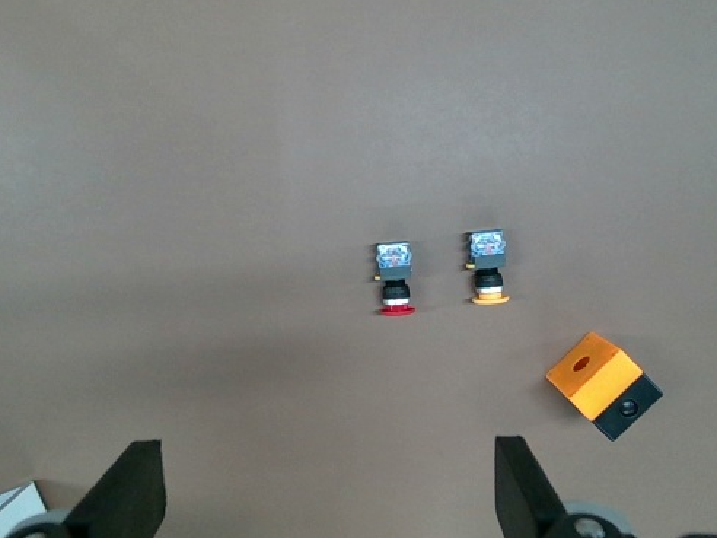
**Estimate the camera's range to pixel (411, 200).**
60.3 centimeters

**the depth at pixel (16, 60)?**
58.1 centimeters

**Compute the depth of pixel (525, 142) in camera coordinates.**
59.4 centimeters

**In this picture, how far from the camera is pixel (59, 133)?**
59.3 centimeters

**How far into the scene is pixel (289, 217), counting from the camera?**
60.6 centimeters

